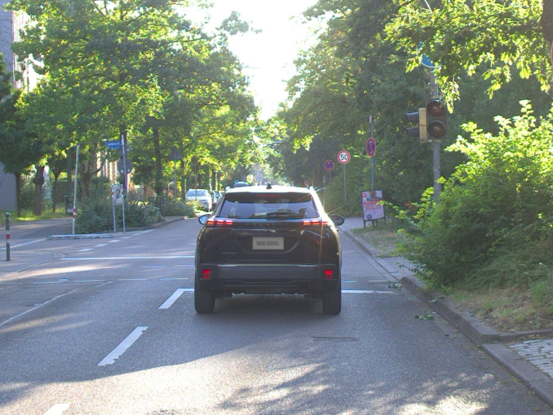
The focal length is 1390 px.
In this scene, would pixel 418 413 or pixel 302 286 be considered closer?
pixel 418 413

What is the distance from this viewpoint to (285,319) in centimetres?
1651

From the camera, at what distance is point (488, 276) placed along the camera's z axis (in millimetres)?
18205

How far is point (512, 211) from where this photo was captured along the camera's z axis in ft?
59.0

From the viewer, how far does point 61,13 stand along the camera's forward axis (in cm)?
5480

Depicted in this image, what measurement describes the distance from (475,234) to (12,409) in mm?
9985

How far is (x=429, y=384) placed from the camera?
1105 cm

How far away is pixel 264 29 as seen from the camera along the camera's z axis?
56517 mm

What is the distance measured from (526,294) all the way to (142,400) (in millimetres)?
7000

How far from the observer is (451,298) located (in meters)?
17.8

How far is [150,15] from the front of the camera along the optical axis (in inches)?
2208

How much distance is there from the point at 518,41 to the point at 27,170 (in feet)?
180

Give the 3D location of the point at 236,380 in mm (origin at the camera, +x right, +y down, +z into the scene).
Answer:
(-323, 1402, 11290)

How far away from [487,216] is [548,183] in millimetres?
1661

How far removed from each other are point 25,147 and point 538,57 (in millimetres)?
44309

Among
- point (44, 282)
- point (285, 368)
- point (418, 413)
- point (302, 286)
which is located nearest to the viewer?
point (418, 413)

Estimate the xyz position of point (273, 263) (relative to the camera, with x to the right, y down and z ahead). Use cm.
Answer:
(-3, 63, 1568)

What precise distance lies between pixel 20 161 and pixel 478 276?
51198 millimetres

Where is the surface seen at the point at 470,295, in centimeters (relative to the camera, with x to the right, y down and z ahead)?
(253, 113, 1804)

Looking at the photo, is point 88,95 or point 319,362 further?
point 88,95

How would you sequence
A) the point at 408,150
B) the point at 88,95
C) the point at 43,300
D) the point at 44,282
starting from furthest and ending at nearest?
the point at 88,95
the point at 408,150
the point at 44,282
the point at 43,300

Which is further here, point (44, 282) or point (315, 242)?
point (44, 282)

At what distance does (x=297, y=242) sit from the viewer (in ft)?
51.7
